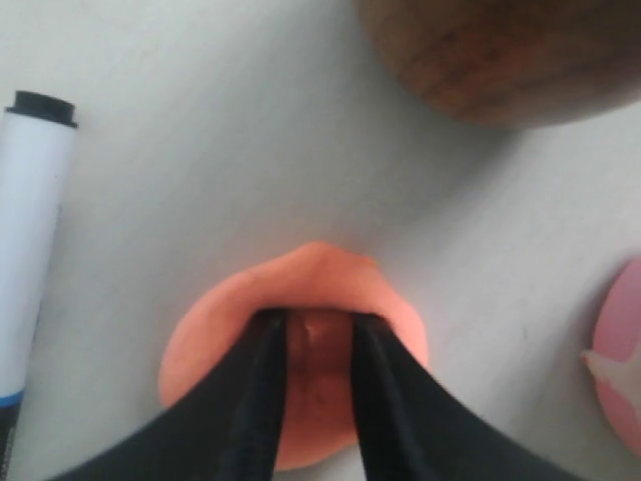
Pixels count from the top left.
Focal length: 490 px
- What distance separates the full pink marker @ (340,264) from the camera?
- No full pink marker visible.
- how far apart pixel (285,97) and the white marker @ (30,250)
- Around 0.061 m.
